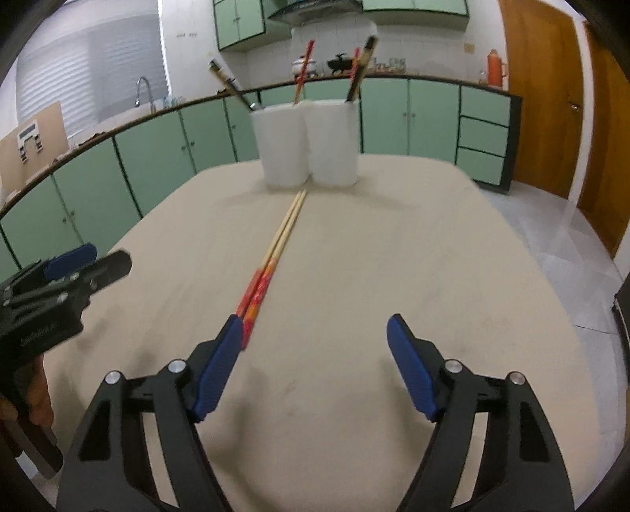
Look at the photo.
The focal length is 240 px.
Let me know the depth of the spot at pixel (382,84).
133.4 centimetres from the camera.
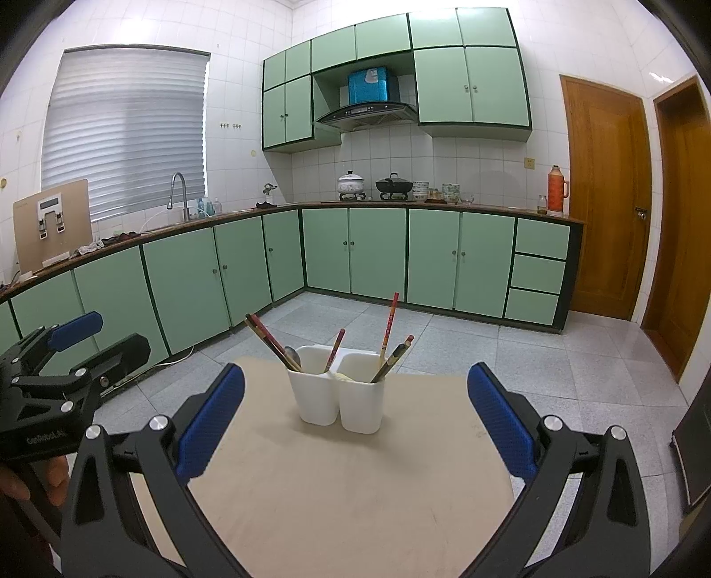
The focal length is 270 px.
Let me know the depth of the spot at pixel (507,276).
157.8 centimetres from the camera.
